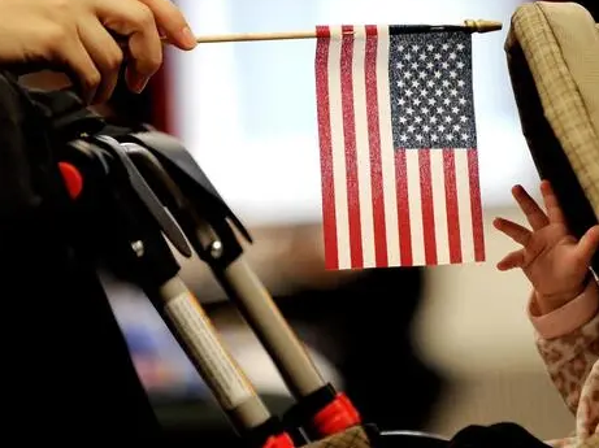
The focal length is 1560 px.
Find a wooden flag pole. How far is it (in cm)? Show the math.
Position in the image: (311, 35)
Edges: (196, 38), (500, 25)
Apparent size = sqrt((500 - 196)^2 + (38 - 25)^2) = 304 px
True size: about 21.6 cm
Distance from the camera = focal length * true size / apparent size = 1560 * 21.6 / 304 = 110.8 cm
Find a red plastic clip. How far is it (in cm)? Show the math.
Position in the image: (337, 417)
Edges: (315, 429), (354, 405)
Apparent size = sqrt((354 - 315)^2 + (429 - 405)^2) = 46 px
True size: about 2.9 cm
Distance from the camera = focal length * true size / apparent size = 1560 * 2.9 / 46 = 98.3 cm
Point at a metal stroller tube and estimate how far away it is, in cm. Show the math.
Position in the image: (211, 355)
Edges: (165, 283), (257, 426)
Apparent size = sqrt((257 - 165)^2 + (426 - 283)^2) = 170 px
True size: about 10.5 cm
Distance from the camera = focal length * true size / apparent size = 1560 * 10.5 / 170 = 96.4 cm
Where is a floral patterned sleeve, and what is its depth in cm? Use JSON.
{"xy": [580, 339], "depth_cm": 108.1}
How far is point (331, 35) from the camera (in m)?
1.100
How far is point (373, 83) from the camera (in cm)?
110.8
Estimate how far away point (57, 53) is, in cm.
91.6
